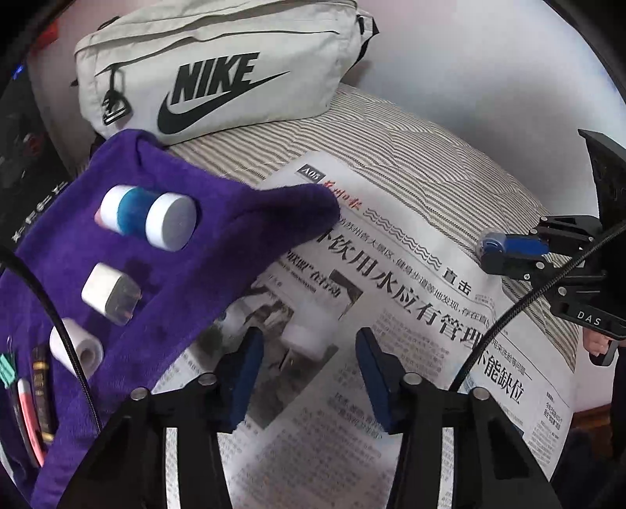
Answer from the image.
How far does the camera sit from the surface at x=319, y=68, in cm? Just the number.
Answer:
19
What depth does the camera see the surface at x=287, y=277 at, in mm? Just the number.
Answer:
142
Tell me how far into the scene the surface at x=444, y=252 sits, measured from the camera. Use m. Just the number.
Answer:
0.16
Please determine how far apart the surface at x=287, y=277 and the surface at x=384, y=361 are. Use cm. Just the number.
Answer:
8
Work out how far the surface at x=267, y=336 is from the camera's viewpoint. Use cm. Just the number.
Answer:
13
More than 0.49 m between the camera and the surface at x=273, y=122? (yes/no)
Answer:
no
